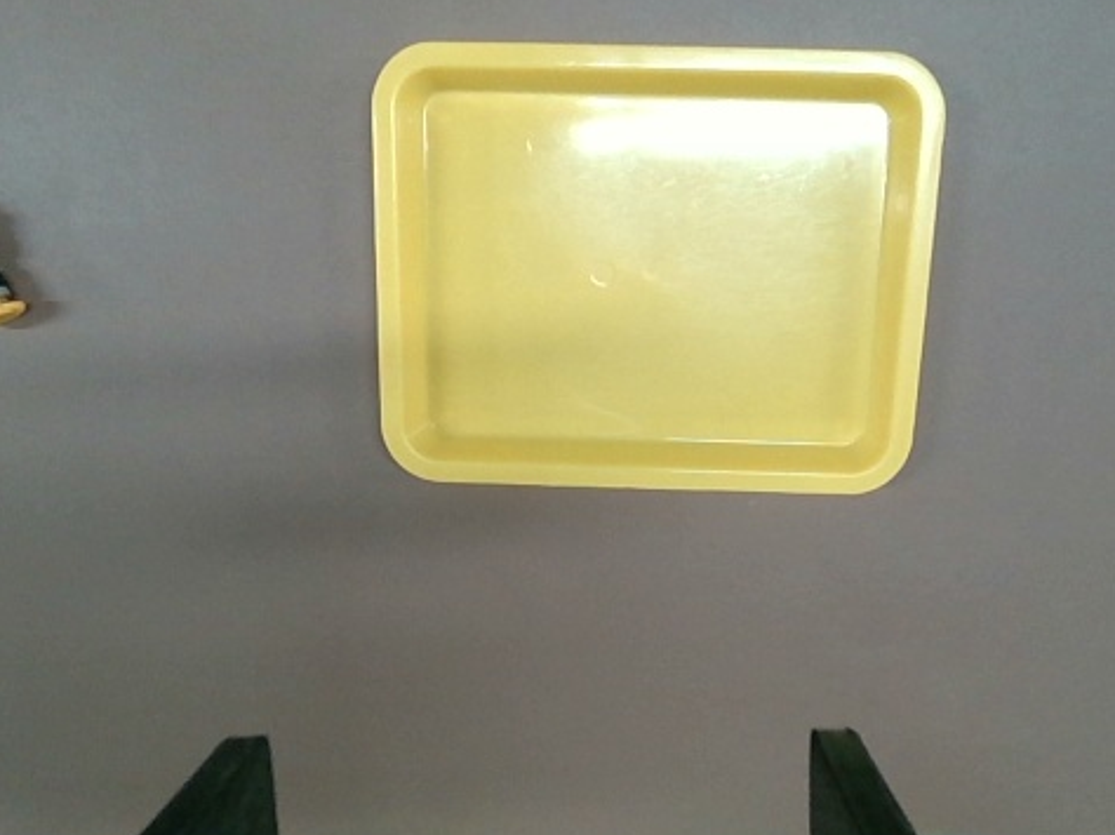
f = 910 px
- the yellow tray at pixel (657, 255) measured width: 0.33 meters
